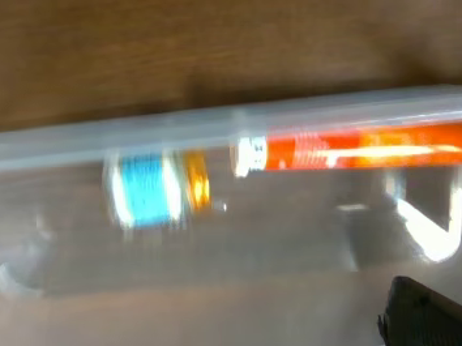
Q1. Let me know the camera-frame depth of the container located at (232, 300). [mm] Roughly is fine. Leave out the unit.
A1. 281

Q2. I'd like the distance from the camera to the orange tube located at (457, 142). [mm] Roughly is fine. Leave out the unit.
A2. 222

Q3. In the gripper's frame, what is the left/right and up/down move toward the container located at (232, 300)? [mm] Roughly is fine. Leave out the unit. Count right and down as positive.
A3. (32, 140)

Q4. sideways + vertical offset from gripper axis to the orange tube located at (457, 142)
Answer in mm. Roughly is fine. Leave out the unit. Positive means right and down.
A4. (144, 21)

